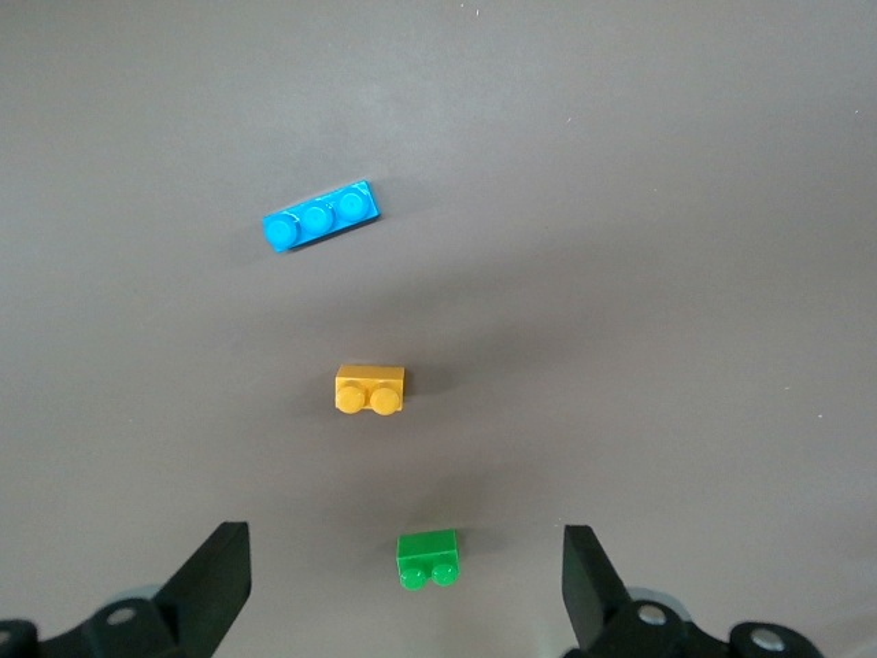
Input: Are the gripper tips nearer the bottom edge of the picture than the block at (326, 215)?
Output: yes
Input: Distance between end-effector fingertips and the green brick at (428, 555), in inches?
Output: 16.1
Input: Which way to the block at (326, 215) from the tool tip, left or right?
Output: left
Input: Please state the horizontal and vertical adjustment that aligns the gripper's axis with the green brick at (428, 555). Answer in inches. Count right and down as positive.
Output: (-0.2, 7.7)
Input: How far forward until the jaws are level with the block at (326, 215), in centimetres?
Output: 28.6
